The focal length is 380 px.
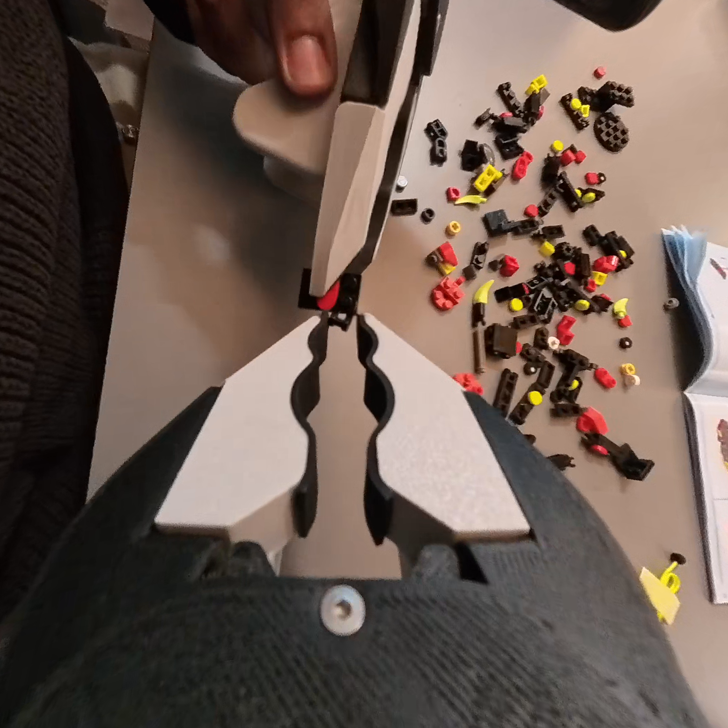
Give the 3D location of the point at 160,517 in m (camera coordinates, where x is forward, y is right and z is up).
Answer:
(0.064, -0.035, -0.026)

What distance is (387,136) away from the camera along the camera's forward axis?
12.7 centimetres

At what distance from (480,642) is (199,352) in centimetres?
16.0

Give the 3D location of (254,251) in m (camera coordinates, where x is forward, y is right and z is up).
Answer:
(0.190, -0.057, 0.059)

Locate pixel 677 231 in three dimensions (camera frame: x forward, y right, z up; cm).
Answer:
(30.0, 24.1, 10.3)

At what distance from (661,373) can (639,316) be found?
0.043 metres

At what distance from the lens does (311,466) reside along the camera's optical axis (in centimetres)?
7.6

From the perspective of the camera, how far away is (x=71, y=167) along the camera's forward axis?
156 millimetres

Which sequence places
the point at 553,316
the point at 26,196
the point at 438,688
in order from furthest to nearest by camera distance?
the point at 553,316 > the point at 26,196 > the point at 438,688

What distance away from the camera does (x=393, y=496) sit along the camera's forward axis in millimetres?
71

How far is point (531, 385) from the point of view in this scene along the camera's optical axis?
0.237 meters

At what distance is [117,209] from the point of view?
0.178 m

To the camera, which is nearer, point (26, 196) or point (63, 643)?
point (63, 643)

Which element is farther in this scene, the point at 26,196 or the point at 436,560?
the point at 26,196

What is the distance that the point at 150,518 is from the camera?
6.4 cm

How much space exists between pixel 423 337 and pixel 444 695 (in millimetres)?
182

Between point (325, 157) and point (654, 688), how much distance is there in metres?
0.147

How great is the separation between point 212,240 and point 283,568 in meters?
0.160

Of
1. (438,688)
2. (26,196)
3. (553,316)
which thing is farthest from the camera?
(553,316)

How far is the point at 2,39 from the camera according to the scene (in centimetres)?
12.1

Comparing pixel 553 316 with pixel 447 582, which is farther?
pixel 553 316

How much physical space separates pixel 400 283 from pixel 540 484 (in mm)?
160

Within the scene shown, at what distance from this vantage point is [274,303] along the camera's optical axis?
0.624 feet
